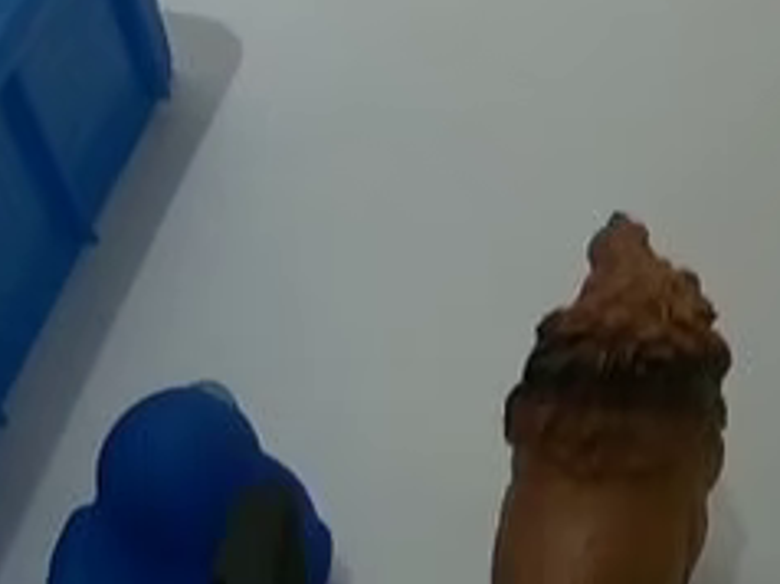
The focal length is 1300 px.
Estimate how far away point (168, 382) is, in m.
0.267
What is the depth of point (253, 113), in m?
0.318
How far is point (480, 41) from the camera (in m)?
0.336
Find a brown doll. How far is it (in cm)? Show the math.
Pixel: (598, 500)
Opposite edges: (506, 491), (707, 527)
Size in pixels = √((707 − 506)² + (527 − 491)²) = 204 px
Real size ≈ 3.1 cm
Distance = focal length × real size ÷ size in pixels = 1300 × 3.1 ÷ 204 = 19.8 cm
